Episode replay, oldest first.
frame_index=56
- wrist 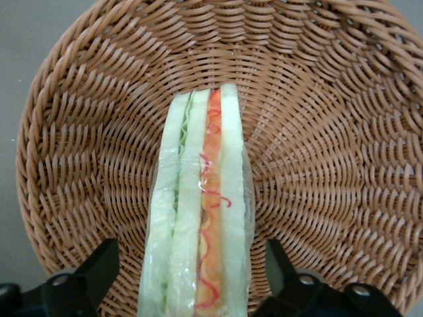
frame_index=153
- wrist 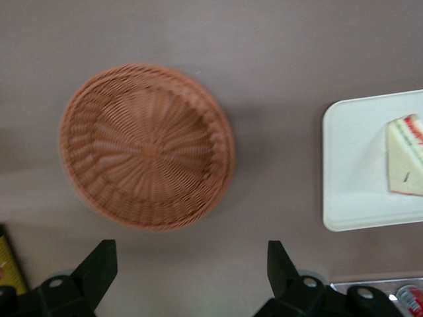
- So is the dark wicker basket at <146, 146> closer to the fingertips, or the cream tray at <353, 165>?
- The dark wicker basket.
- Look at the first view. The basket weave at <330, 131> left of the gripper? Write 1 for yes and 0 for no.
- 0
